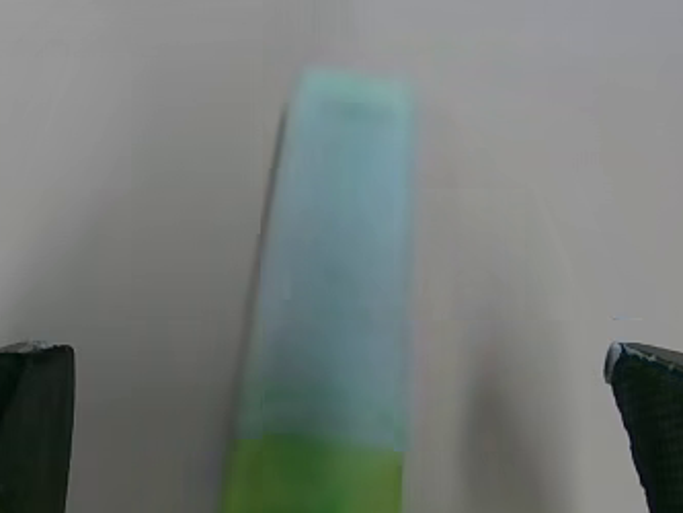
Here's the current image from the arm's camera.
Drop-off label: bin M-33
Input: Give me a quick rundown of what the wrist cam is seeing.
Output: A blurry, elongated object, pale blue for most of its length and lime green at the near end, is in the middle of the view. It runs off the bottom edge of the frame. Two dark gripper fingertips show at the left and right edges, and there are soft shadows on the background.
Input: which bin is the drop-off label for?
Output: It's for bin M-33.
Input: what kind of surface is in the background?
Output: A plain light grey surface
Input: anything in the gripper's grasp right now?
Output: No, the fingers are open and not touching anything visible.
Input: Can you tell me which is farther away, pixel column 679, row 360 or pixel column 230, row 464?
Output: Pixel column 230, row 464.
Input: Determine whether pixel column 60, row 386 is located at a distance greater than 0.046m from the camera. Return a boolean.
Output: True
